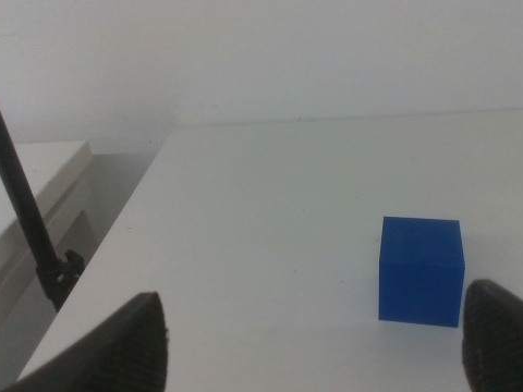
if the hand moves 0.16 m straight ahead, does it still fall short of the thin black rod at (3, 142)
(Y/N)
Y.
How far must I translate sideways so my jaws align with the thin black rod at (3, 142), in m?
left: 0.25
